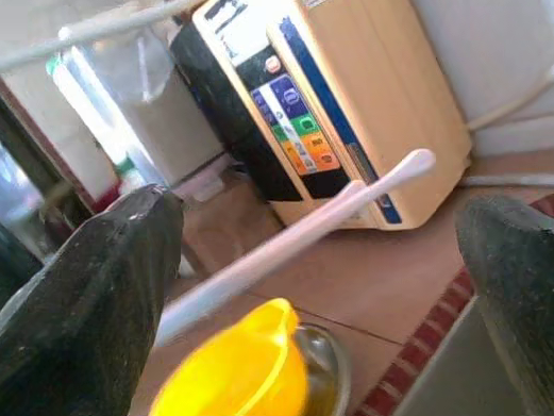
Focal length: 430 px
Between pixel (519, 69) and pixel (140, 215), what's closest to the camera? Answer in a sentence.
Answer:
Looking at pixel (519, 69) and pixel (140, 215), what sits nearer the lens is pixel (140, 215).
What's the camera's distance to pixel (132, 349)? Use m. Answer in a sentence.
Answer:
Along the camera's viewing axis, pixel (132, 349) is 0.073 m out.
How much farther from the viewer is pixel (393, 219) than pixel (552, 266)? Use m. Answer in a sentence.
Answer:
The additional distance from the camera to pixel (393, 219), beyond pixel (552, 266), is 0.329 m.
